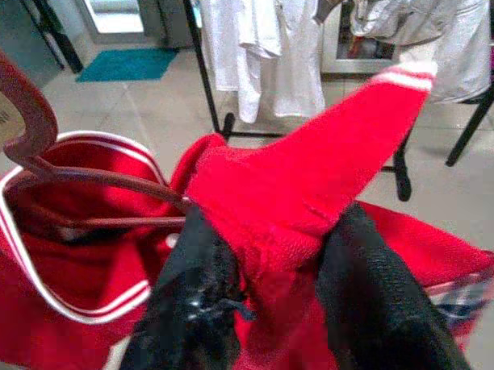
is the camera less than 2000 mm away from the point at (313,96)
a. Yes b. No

a. Yes

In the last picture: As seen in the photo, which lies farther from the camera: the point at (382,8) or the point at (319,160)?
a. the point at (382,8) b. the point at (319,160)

a. the point at (382,8)

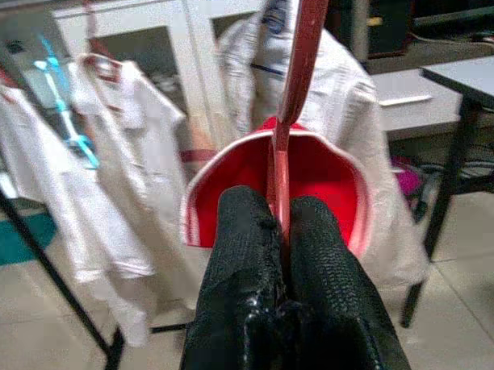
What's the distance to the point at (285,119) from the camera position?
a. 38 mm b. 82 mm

b. 82 mm

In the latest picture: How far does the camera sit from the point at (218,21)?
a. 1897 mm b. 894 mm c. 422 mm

b. 894 mm

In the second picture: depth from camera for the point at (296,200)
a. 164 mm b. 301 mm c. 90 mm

c. 90 mm

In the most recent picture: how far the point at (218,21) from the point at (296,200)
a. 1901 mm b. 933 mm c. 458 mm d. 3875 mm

b. 933 mm

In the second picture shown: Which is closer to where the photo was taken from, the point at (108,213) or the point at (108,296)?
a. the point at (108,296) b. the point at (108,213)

b. the point at (108,213)

